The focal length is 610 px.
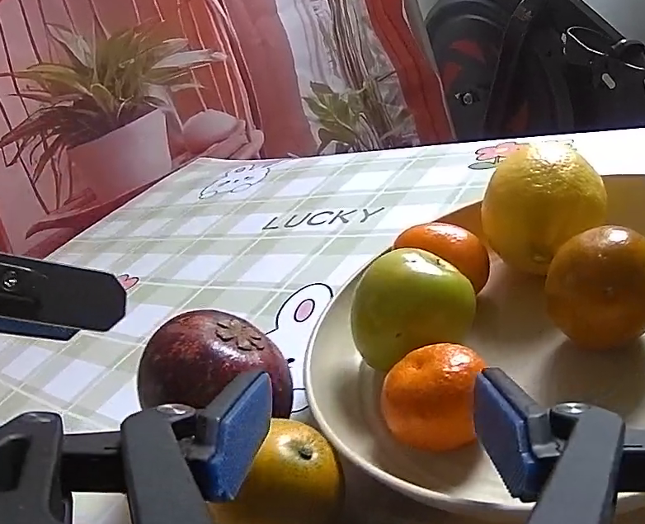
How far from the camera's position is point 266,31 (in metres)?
0.878

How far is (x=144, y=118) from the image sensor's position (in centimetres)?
76.7

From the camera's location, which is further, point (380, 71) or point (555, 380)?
point (380, 71)

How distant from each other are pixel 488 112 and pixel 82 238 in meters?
0.933

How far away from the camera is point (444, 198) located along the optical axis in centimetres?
38.1

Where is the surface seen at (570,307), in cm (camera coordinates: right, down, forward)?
(8.2, 1.6, 19.2)

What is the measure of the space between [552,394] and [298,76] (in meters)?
0.834

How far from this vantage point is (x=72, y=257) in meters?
0.536

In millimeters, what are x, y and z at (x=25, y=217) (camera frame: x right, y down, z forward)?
(-374, -52, 712)

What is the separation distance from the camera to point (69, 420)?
0.958 ft

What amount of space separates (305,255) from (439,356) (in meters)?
0.195

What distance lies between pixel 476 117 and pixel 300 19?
518 millimetres

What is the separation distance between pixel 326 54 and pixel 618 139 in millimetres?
707

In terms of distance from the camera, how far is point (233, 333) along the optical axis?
0.218m

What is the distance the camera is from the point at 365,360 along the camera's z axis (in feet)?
0.756

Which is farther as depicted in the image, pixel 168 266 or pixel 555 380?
pixel 168 266

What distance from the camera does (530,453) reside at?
0.092 metres

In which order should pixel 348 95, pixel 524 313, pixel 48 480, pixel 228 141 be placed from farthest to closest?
pixel 348 95 → pixel 228 141 → pixel 524 313 → pixel 48 480

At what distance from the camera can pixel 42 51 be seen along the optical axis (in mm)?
684

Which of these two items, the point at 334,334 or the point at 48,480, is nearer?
the point at 48,480

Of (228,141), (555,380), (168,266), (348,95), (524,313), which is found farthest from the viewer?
(348,95)

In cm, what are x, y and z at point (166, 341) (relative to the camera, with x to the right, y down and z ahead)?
(-5.5, 2.8, 21.3)

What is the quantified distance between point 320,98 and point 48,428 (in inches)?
37.75
